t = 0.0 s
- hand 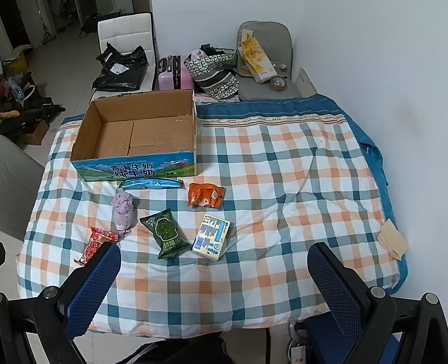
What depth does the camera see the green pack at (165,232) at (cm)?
47.8 cm
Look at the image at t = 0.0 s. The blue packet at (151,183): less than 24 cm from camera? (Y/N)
N
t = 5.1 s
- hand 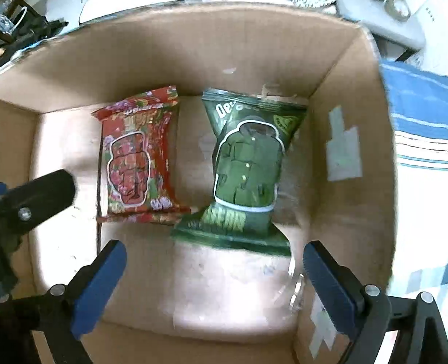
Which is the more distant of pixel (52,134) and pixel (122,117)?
pixel (52,134)
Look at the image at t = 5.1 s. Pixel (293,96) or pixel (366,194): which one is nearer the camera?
pixel (366,194)
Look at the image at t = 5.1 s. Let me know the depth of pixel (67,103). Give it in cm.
16.1 cm
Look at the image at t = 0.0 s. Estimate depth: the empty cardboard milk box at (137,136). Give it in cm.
65.7 cm
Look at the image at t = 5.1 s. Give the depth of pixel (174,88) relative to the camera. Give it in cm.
14.6 cm
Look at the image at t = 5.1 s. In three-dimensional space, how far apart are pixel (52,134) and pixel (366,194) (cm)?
27.1 cm
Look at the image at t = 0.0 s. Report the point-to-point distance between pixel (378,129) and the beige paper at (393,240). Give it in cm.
40.0 cm
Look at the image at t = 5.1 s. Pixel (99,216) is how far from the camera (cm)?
17.5 cm
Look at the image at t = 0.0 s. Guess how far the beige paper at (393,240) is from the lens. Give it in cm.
53.0 cm
